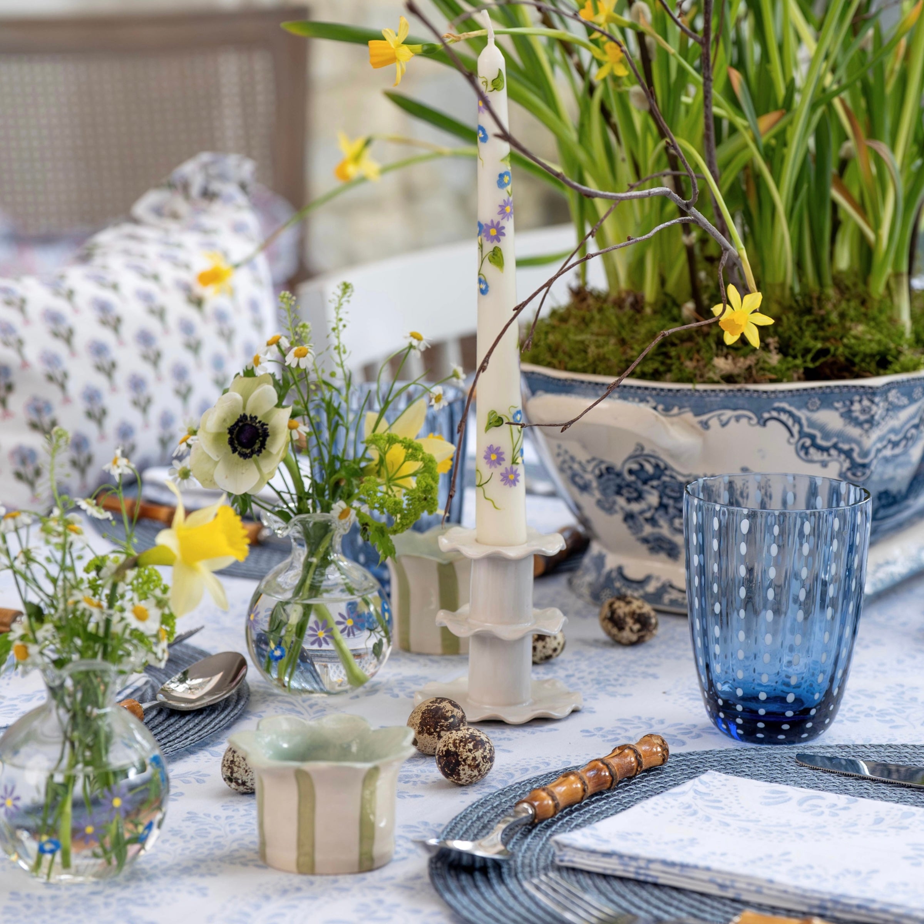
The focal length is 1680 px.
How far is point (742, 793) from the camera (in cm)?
71.0
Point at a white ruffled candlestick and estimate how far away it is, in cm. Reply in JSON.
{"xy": [497, 473], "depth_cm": 79.8}
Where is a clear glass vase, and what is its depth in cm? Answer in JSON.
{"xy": [319, 615], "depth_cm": 80.0}
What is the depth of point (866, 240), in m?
1.012
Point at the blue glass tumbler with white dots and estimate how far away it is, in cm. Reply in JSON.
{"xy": [774, 599], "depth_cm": 76.0}
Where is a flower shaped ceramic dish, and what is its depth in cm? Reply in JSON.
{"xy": [325, 790], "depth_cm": 66.1}
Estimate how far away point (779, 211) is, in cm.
92.6
